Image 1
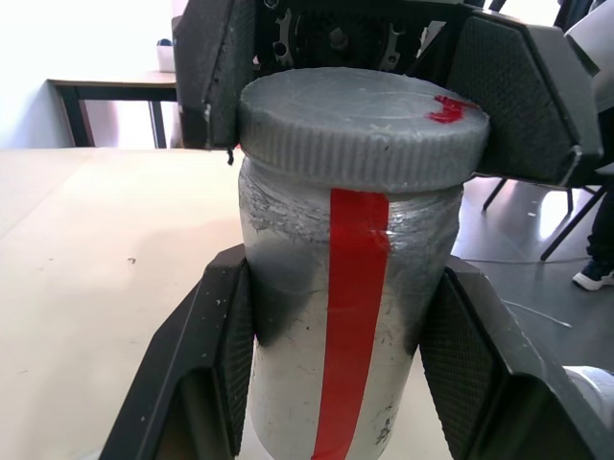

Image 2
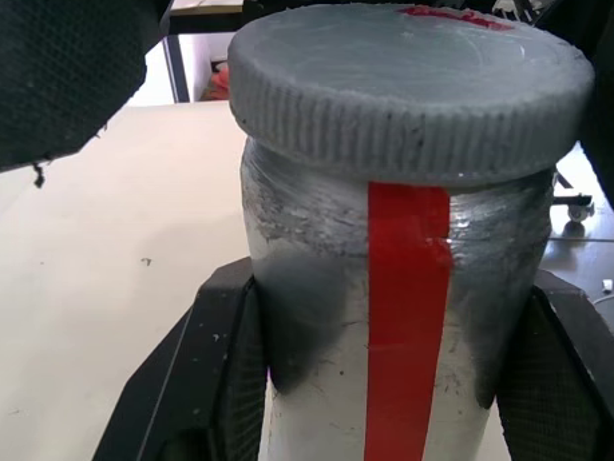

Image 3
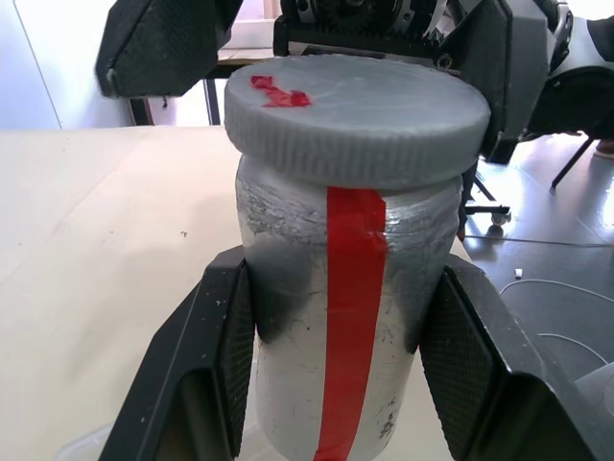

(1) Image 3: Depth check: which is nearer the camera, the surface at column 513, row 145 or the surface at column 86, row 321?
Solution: the surface at column 513, row 145
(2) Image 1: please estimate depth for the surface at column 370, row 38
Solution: 96 mm
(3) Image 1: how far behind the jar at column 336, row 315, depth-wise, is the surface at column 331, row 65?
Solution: 32 mm
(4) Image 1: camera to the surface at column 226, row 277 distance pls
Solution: 74 mm
